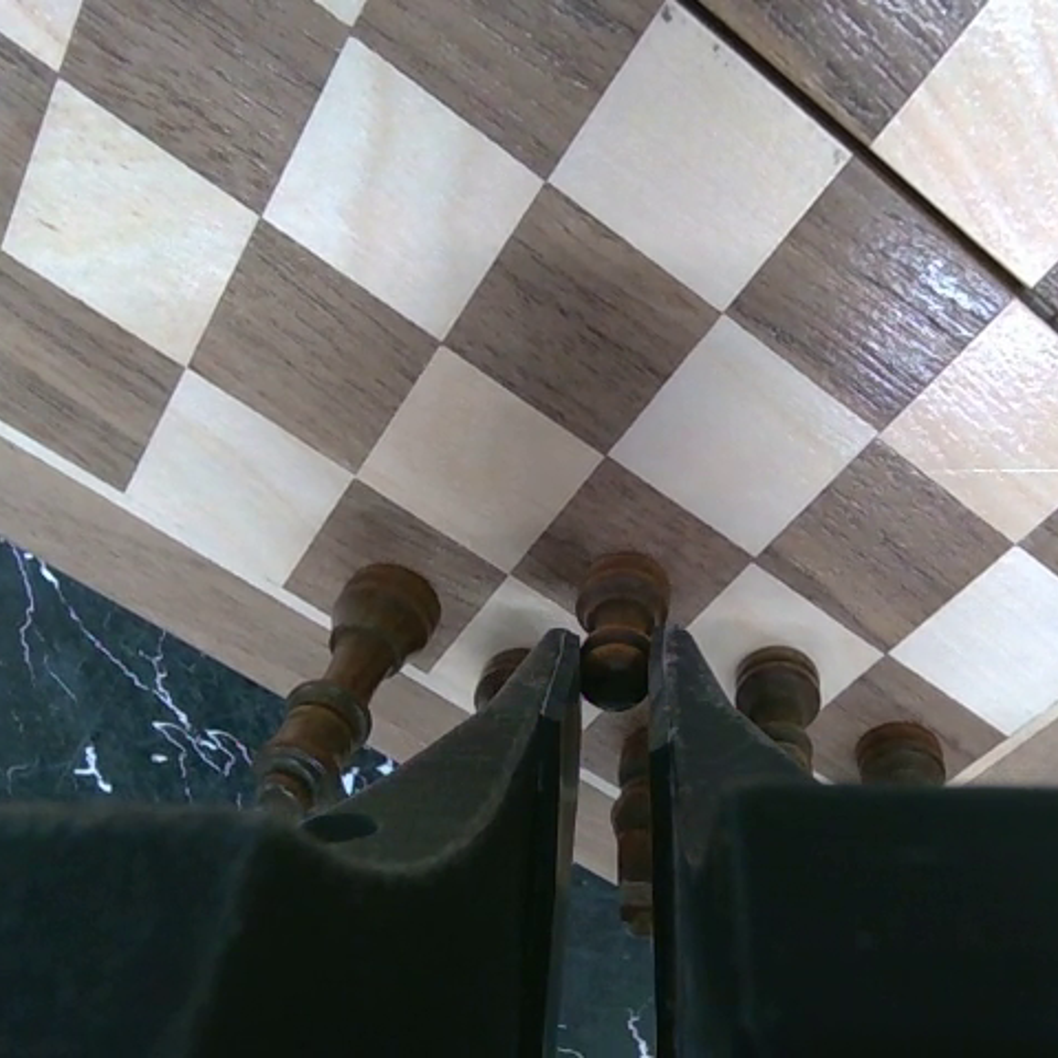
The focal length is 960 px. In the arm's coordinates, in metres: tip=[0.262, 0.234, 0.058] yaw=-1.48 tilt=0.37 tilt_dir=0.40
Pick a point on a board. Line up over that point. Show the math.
Board: at (699, 155)
Going straight down, the gripper lands at: (617, 642)
Gap right in the picture ≈ 0.010 m
Gap up in the picture ≈ 0.070 m
Picture right, in the arm's axes = (cos(yaw), sin(yaw)) = (cos(-1.48), sin(-1.48)) = (0.091, -0.996)
Picture up, in the arm's axes = (-sin(yaw), cos(yaw)) = (0.996, 0.091)
Move = gap right × picture right + gap up × picture up = 0.010 × (0.091, -0.996) + 0.070 × (0.996, 0.091) = (0.071, -0.004) m
Target = tip + move = (0.262, 0.234) + (0.071, -0.004) = (0.333, 0.230) m
Length of the move = √(0.071² + (-0.004)²) = 0.071 m
Already lined up (within 0.02 m)? 0.071 ≥ 0.02, so no
